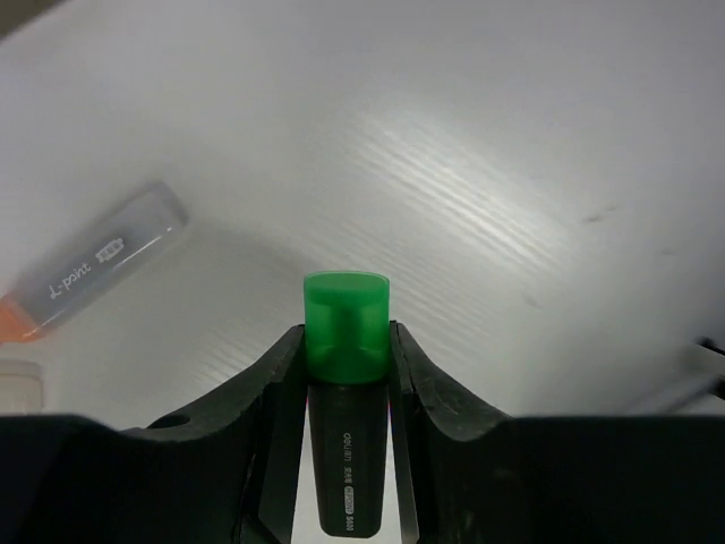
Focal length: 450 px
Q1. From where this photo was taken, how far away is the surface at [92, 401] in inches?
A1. Its depth is about 8.1 in.

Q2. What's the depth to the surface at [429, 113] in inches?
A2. That's 7.7 in.

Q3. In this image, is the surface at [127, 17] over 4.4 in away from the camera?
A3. yes

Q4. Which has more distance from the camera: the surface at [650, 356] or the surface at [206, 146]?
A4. Farther: the surface at [650, 356]

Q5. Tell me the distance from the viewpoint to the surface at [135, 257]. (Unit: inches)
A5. 7.5 in.

